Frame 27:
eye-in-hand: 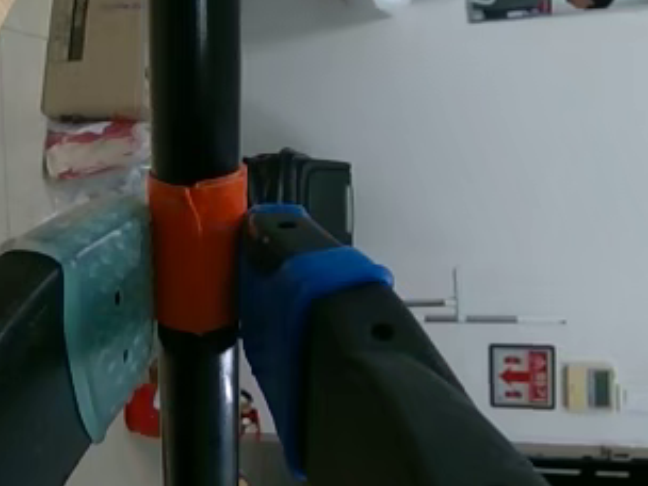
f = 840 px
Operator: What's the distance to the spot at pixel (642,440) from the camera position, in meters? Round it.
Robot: about 2.3 metres
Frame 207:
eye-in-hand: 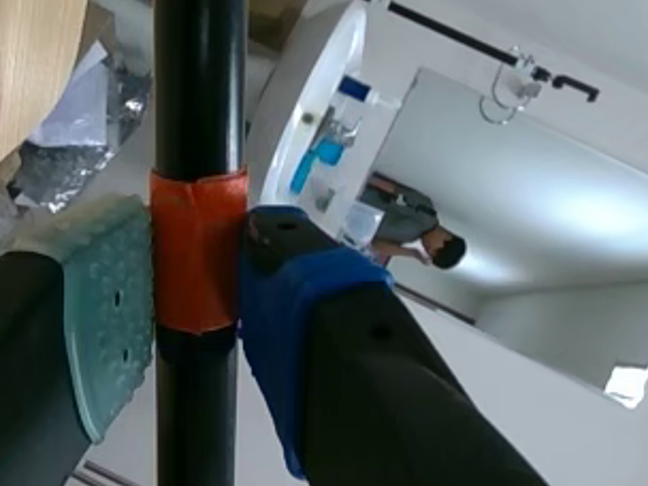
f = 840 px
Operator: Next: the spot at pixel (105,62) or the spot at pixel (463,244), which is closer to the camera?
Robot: the spot at pixel (105,62)
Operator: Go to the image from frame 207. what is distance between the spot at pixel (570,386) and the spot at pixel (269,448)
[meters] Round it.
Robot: about 0.8 metres
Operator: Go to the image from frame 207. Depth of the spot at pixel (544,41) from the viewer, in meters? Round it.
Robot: about 2.3 metres
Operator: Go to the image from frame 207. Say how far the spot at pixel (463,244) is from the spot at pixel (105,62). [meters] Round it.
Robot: about 1.1 metres
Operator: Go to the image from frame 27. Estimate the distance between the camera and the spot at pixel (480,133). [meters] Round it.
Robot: about 2.3 metres
